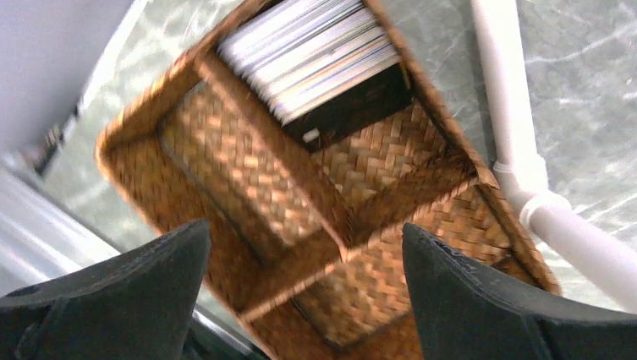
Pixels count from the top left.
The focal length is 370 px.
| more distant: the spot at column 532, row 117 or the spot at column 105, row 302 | The spot at column 532, row 117 |
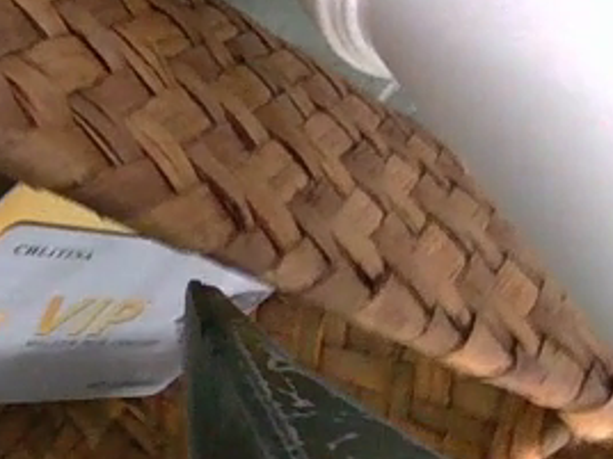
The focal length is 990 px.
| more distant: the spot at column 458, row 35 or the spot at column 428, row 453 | The spot at column 458, row 35 |
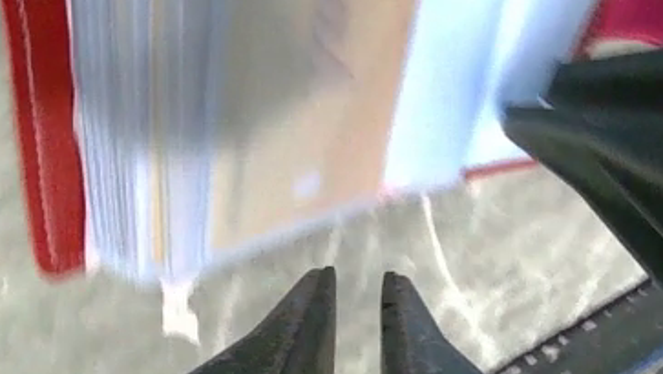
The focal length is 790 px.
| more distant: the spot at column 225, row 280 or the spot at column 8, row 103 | The spot at column 225, row 280 |
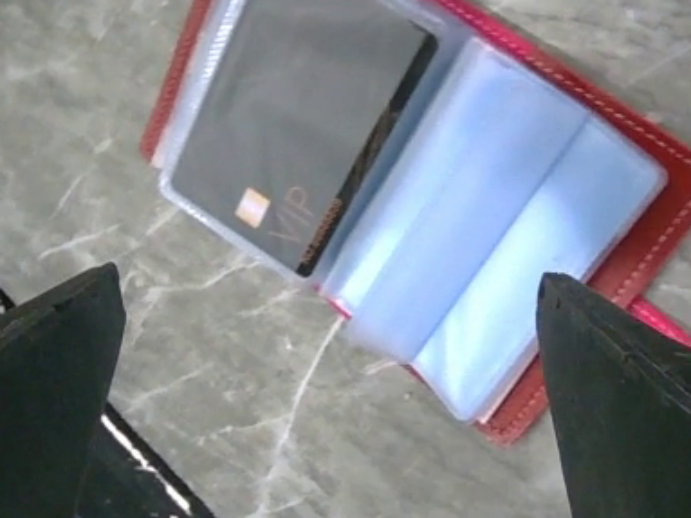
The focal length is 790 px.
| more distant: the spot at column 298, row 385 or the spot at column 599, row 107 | The spot at column 298, row 385 |
